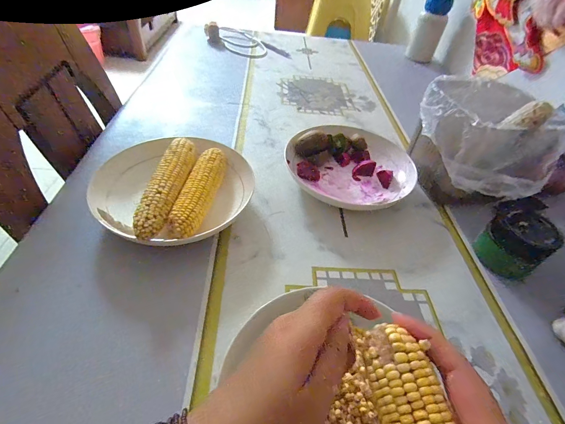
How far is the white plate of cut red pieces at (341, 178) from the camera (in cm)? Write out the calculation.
Edge pixels: (284, 155), (417, 182)
True size ≈ 23.1 cm
Size in the image = √((417 − 284)² + (182 − 155)²) = 136 px
Focal length ≈ 300 px
Distance = focal length × true size / size in the image = 300 × 23.1 / 136 = 51.0 cm
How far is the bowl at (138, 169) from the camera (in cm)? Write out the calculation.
Edge pixels: (86, 189), (254, 189)
True size ≈ 23.6 cm
Size in the image = 254 − 86 = 168 px
Distance = focal length × true size / size in the image = 300 × 23.6 / 168 = 42.1 cm
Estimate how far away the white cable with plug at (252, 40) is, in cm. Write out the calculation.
Edge pixels: (204, 28), (290, 57)
True size ≈ 28.1 cm
Size in the image = √((290 − 204)² + (57 − 28)²) = 91 px
Distance = focal length × true size / size in the image = 300 × 28.1 / 91 = 92.6 cm
